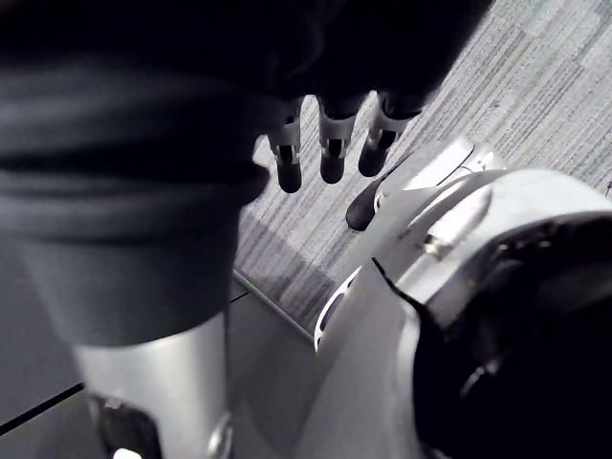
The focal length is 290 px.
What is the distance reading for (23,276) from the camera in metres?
0.233

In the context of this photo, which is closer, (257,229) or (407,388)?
(407,388)

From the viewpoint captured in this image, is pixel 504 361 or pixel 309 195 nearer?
pixel 504 361

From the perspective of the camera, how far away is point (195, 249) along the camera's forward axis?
0.063 m

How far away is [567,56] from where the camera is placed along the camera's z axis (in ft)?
1.527

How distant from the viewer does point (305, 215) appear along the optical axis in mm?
620

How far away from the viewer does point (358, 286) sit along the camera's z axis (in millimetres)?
131

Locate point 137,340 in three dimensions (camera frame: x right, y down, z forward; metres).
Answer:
(-0.037, 0.023, 0.066)

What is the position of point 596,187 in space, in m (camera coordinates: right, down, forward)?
(0.508, -0.091, 0.484)

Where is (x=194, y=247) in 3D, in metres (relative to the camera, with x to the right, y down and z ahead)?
(-0.022, 0.001, 0.063)

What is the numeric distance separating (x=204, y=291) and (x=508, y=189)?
0.105 meters

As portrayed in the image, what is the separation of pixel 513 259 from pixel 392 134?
0.084m

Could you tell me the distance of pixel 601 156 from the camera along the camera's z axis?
475 millimetres

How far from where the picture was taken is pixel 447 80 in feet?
1.705

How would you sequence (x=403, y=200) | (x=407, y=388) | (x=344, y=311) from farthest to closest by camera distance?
(x=403, y=200), (x=344, y=311), (x=407, y=388)

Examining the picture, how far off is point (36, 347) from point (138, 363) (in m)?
0.196

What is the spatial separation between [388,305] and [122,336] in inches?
3.01

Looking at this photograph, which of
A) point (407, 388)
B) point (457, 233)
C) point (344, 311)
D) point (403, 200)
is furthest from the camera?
point (403, 200)

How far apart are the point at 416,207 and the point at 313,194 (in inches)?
18.13

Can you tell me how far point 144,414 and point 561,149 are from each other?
672 mm

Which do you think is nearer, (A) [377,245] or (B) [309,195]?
(A) [377,245]

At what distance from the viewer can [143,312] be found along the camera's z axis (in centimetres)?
6.3

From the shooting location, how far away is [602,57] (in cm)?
45.1
